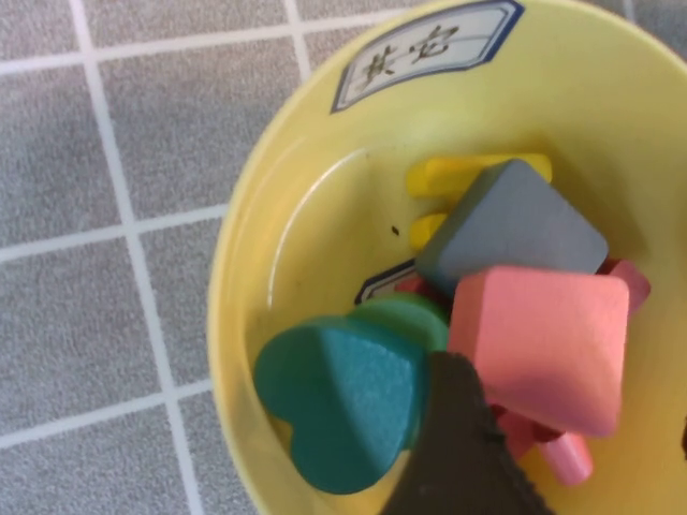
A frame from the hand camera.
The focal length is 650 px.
(1) Find the grey block and give the pixel.
Solution: (x=515, y=221)
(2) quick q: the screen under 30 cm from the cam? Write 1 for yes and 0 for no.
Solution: not in view
